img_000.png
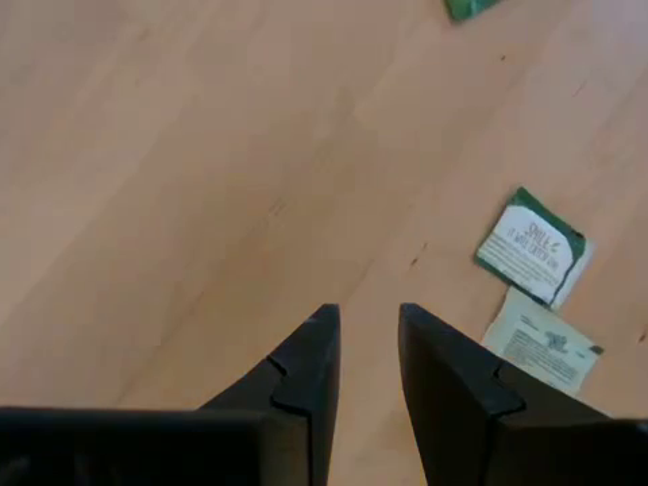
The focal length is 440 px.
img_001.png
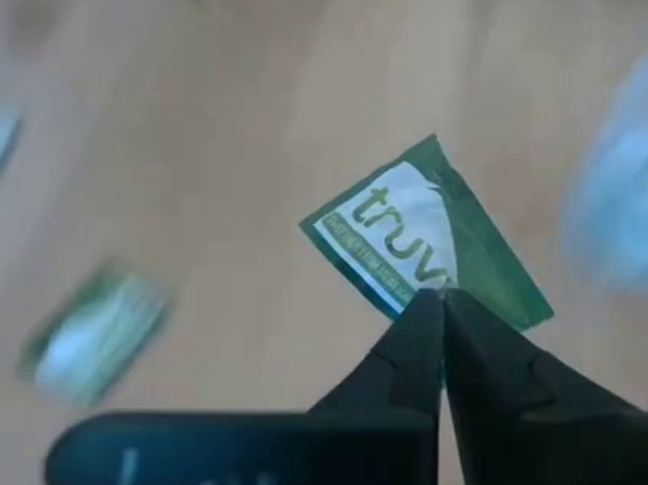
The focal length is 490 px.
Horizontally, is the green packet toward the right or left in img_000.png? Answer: Right
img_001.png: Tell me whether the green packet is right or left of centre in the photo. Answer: Left
